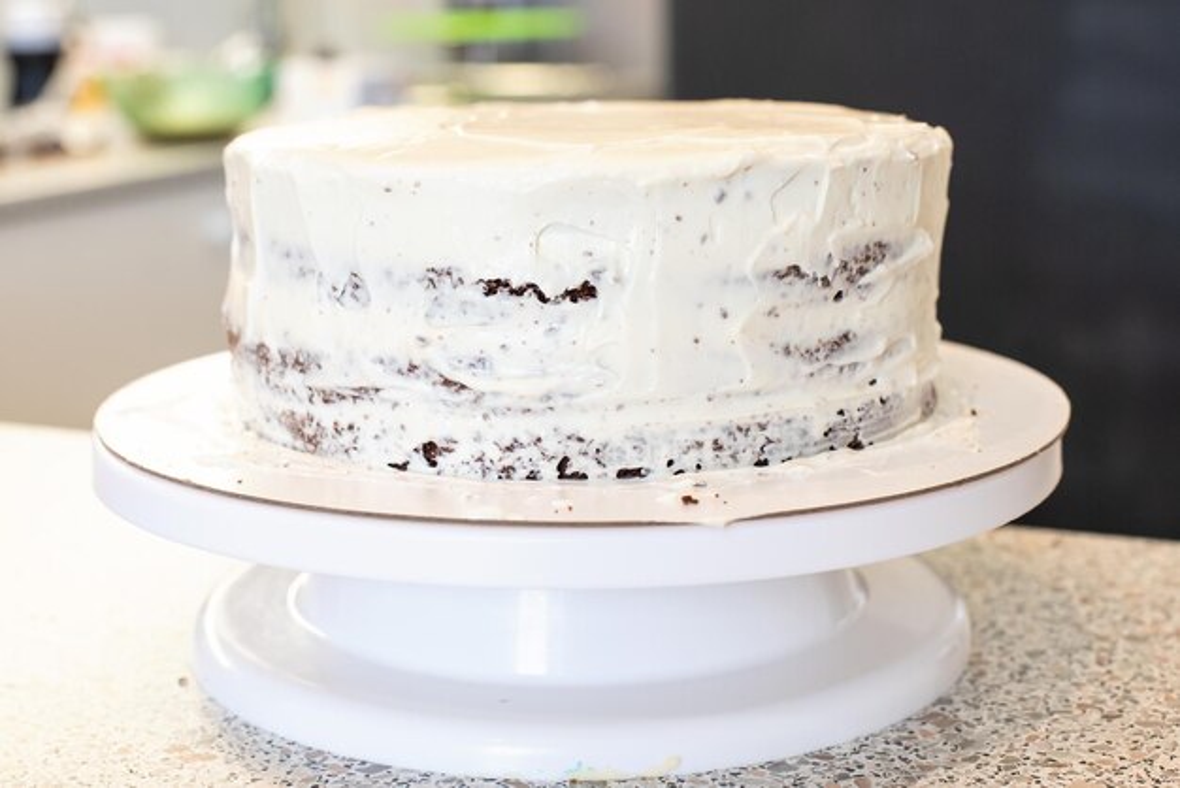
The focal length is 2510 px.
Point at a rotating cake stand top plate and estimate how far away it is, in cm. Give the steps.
Position in the image: (577, 525)
Edges: (102, 494), (1052, 487)
Span in the image = √((1052 − 102)² + (494 − 487)²) = 950 px
Physical span ≈ 26.5 cm
Depth = focal length × physical span / span in the image = 2510 × 26.5 / 950 = 70.0 cm
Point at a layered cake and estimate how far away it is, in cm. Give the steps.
Position in the image: (587, 283)
Edges: (230, 295), (937, 272)
Span in the image = √((937 − 230)² + (295 − 272)²) = 707 px
Physical span ≈ 20.9 cm
Depth = focal length × physical span / span in the image = 2510 × 20.9 / 707 = 74.2 cm
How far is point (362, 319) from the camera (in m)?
0.75
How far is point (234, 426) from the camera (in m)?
0.79
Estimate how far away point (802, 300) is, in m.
0.75
